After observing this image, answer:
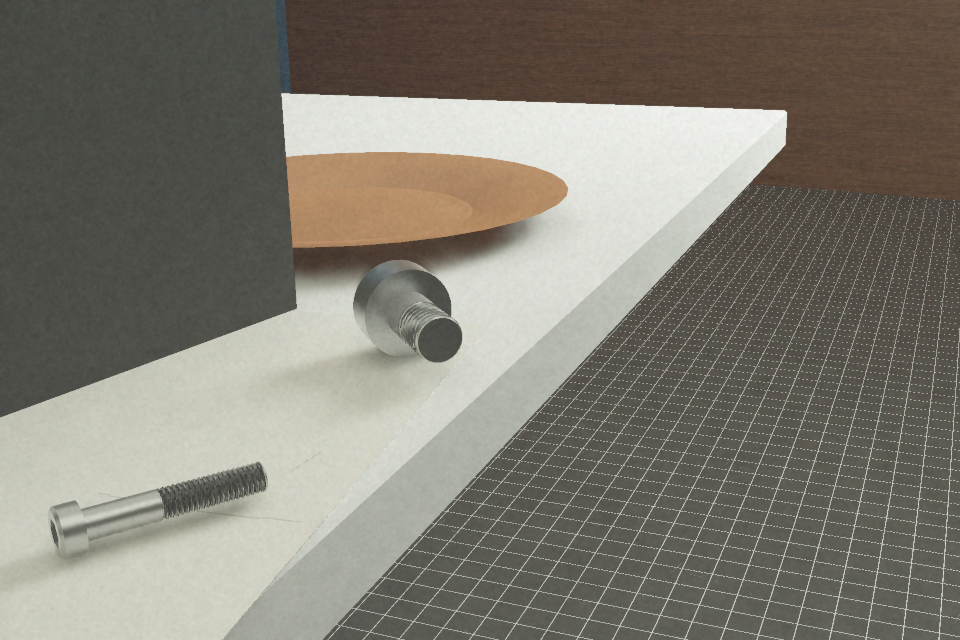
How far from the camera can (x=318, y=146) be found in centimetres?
80.1

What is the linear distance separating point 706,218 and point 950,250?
2.435 meters

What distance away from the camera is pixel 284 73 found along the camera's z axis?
438.8cm

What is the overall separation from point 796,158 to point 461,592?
8.330ft

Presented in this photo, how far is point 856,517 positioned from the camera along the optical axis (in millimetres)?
1570

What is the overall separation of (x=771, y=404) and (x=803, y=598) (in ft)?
2.005

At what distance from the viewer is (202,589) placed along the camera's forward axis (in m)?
0.252

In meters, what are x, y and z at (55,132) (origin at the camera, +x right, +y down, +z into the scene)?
(-0.127, -0.056, 0.346)

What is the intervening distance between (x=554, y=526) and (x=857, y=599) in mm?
397

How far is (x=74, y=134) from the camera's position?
35.2cm

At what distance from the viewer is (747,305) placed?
2.476m

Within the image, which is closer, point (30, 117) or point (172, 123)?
point (30, 117)

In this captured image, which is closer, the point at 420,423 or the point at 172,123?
the point at 420,423

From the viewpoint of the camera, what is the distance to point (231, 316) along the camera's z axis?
41.8 centimetres

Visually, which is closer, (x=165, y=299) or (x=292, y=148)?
(x=165, y=299)

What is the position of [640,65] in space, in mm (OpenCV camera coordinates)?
(517, -820, 3745)

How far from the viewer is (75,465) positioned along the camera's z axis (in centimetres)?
31.4

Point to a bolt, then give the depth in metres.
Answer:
[148, 507], 0.272 metres
